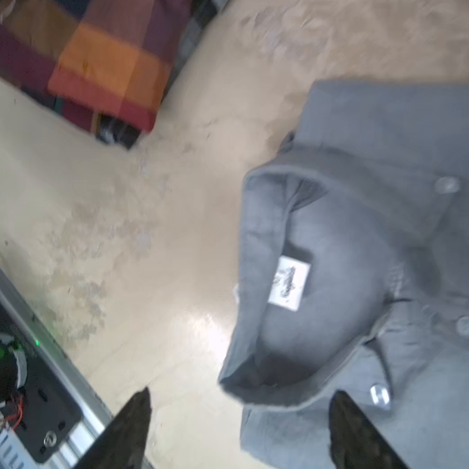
> Would turning the camera left reduce the error in centring the gray cloth at (431, 193)?
A. yes
B. no
B.
> If the dark checked cloth at (90, 39) gets towed away from the middle of the image, which side goes last, left or right?
A. right
B. left
A.
> If one sentence says the gray cloth at (431, 193) is not left of centre and another says the gray cloth at (431, 193) is not right of centre, which sentence is wrong, the second or the first?
A. the second
B. the first
A.
